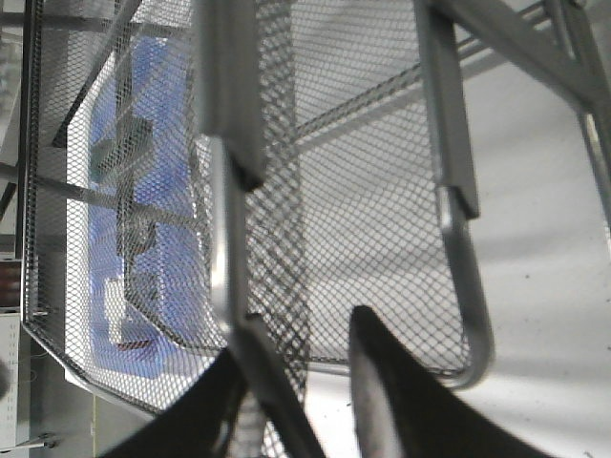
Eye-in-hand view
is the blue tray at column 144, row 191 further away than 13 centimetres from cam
Yes
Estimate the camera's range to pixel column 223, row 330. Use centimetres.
7.1 centimetres
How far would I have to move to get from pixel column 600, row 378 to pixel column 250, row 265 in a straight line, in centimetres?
13.5 centimetres
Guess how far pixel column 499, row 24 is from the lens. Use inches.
4.7 inches
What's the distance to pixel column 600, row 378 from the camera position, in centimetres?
15.2 centimetres
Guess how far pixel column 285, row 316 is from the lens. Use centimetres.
9.8 centimetres
